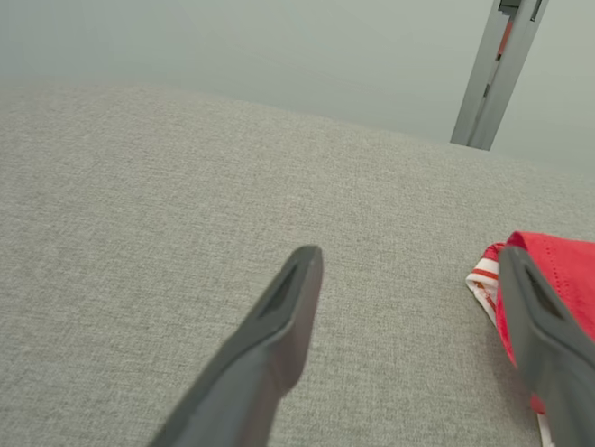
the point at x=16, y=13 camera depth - 72 cm
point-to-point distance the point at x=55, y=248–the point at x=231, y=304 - 10 cm
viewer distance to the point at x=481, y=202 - 33 cm
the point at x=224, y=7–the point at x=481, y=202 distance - 52 cm
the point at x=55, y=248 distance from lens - 26 cm
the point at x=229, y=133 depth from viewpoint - 38 cm
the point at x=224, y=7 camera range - 67 cm
